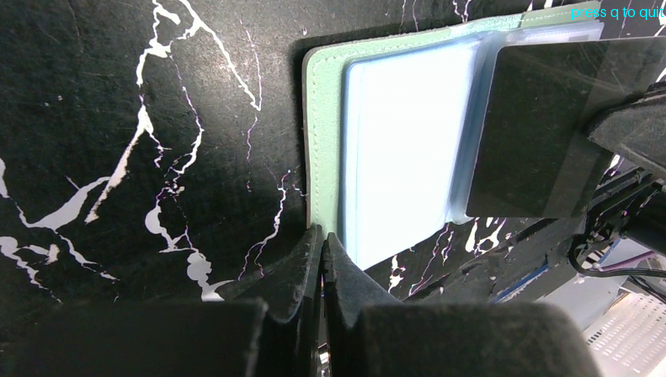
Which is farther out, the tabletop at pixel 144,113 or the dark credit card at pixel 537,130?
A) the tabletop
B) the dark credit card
B
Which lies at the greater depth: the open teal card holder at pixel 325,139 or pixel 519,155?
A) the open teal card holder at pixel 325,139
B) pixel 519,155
B
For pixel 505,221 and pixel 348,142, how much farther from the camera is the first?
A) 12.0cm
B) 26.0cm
A
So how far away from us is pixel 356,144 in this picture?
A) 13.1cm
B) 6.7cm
A
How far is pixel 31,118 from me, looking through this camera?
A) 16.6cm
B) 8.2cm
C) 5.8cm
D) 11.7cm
B
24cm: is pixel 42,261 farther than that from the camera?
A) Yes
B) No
B
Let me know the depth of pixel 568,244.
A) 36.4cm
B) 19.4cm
A
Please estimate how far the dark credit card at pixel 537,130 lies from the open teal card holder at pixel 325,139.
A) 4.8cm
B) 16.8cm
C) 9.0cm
C
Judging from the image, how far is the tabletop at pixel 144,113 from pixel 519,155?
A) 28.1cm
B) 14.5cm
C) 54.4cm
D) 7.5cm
B
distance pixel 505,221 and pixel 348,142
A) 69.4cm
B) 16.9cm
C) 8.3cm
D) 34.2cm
B
